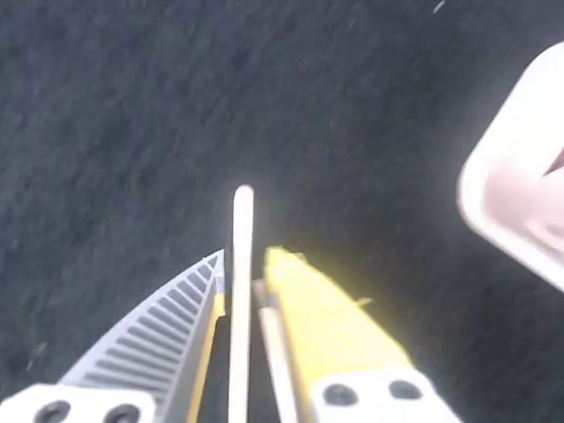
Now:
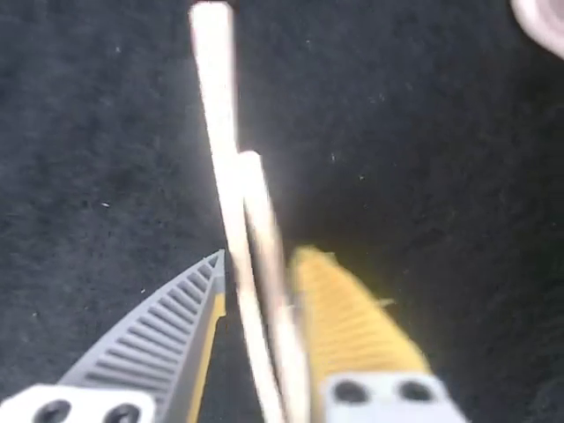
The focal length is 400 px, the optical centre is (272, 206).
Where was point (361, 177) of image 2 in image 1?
hidden
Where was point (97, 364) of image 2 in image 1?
on the gripper
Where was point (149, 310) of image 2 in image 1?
on the gripper
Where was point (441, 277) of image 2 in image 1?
hidden
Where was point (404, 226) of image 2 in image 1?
hidden
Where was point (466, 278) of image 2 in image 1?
hidden
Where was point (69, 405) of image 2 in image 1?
on the gripper
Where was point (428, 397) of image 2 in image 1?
on the gripper
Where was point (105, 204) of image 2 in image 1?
hidden
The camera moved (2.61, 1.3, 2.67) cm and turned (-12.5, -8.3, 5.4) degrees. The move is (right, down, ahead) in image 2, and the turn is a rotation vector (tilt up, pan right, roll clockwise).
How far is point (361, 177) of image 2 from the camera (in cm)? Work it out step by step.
Same point in image 1: hidden, so can't triangulate
Depth by eye ~ 11.9 cm
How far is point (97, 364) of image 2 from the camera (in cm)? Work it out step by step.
Same point in image 1: it moves with the camera, so can't triangulate
Depth by eye ~ 8.1 cm
